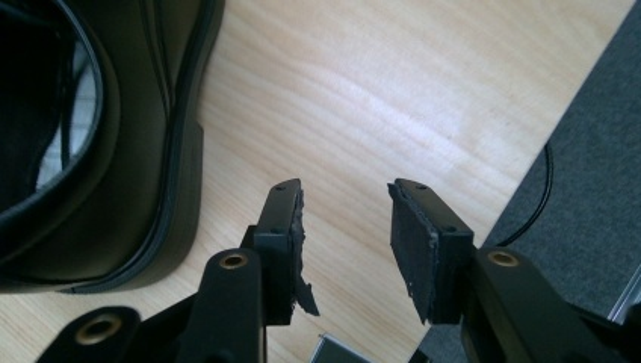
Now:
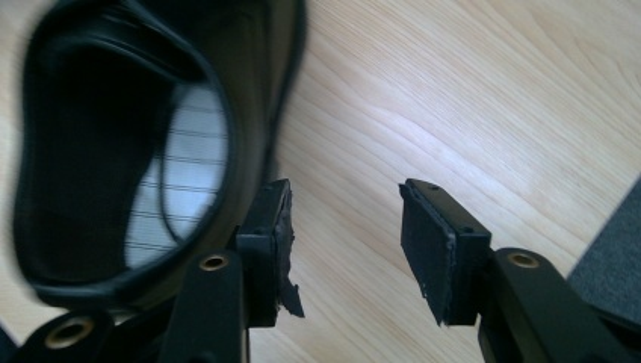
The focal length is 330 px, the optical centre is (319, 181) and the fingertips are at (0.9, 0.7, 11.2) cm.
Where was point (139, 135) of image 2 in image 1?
[35, 101]
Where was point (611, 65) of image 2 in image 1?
[535, 1]
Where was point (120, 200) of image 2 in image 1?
[20, 173]
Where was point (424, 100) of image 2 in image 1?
[349, 50]
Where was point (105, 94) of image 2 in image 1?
out of view
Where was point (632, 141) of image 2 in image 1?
[558, 75]
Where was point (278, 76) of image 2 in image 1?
[185, 39]
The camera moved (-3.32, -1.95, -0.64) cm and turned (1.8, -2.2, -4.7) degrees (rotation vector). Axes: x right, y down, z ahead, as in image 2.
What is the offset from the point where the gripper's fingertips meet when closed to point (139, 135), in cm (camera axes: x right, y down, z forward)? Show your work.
Match in image 1: (35, 101)
Lens distortion: small
Without the rotation = (35, 101) rotated by (-1.8, 2.2, 4.7) degrees = (65, 93)
Shift in x = 65 − 139 = -74 px
Pixels from centre = 65 − 319 = -254 px
Depth = (focal length × move right − pixels from centre × move ahead) / shift = (330 × (-3.32) − (-254) × (-0.64)) / (-74) = (-1095.6 − 162.56) / (-74) = -1258.16 / (-74) = 17.0 cm
Right of the camera = (x − centre x) × depth / focal length = (139 − 319) × 17.0 / 330 = -9.3 cm
Down from the camera = (y − centre y) × depth / focal length = (135 − 181) × 17.0 / 330 = -2.4 cm
Offset = (right, down, depth) − fingertips = (-9.3, -2.4, 17.0) − (0.9, 0.7, 11.2) = (-10.2, -3.1, 5.8) cm
Between the fingers? no
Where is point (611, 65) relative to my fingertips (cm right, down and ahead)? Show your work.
Match in image 1: (535, 1)
Lens distortion: small
Without the rotation = (535, 1) rotated by (-1.8, 2.2, 4.7) degrees = (564, 28)
Shift in x = 564 − 611 = -47 px
Pixels from centre = 564 − 319 = 245 px
Depth = (focal length × move right − pixels from centre × move ahead) / shift = (330 × (-3.32) − 245 × (-0.64)) / (-47) = (-1095.6 − (-156.8)) / (-47) = -938.8 / (-47) = 20.0 cm
Right of the camera = (x − centre x) × depth / focal length = (611 − 319) × 20.0 / 330 = 17.7 cm
Down from the camera = (y − centre y) × depth / focal length = (65 − 181) × 20.0 / 330 = -7.0 cm
Offset = (right, down, depth) − fingertips = (17.7, -7.0, 20.0) − (0.9, 0.7, 11.2) = (16.8, -7.7, 8.8) cm
Between the fingers? no
